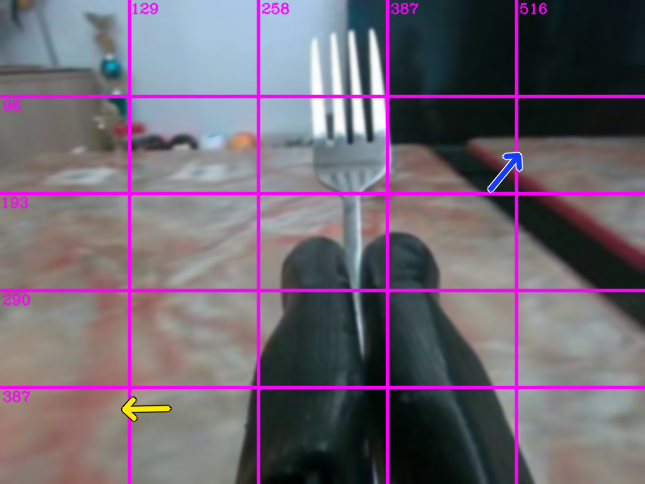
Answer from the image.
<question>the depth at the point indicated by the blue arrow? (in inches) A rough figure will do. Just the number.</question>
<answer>31</answer>
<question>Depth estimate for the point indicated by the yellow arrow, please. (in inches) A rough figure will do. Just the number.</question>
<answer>10</answer>
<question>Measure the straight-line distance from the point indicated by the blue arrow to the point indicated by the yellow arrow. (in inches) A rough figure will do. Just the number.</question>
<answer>31</answer>
